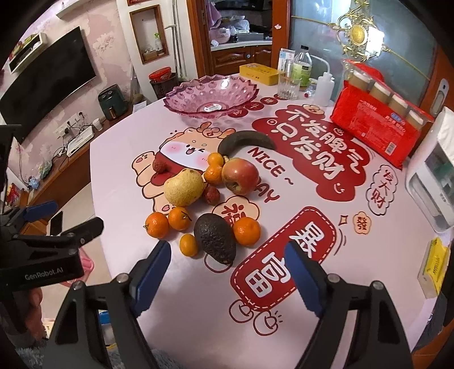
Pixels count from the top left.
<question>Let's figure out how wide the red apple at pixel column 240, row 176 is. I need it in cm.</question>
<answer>6.5 cm</answer>
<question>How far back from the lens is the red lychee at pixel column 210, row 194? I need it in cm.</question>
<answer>30.0 cm</answer>
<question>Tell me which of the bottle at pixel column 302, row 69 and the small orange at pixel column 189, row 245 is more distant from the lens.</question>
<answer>the bottle</answer>
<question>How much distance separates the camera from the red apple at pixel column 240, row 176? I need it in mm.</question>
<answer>281 mm</answer>
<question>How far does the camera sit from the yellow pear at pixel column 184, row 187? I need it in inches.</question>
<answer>10.6 in</answer>
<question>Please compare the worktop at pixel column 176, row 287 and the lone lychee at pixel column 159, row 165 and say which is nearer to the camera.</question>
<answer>the worktop</answer>
